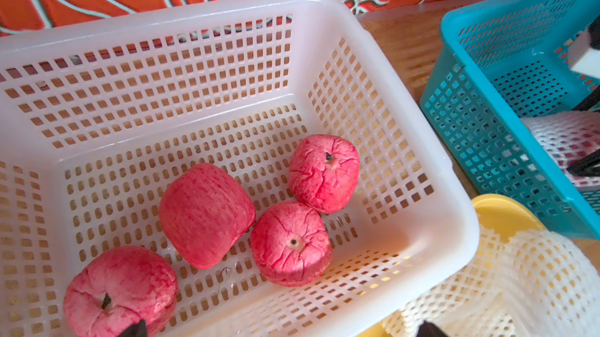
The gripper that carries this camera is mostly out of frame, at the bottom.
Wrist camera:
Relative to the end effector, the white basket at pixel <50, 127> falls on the left.
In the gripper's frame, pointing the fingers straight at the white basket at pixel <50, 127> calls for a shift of 21 centimeters to the left and 2 centimeters up.
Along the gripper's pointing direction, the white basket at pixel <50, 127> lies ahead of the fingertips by 18 centimeters.
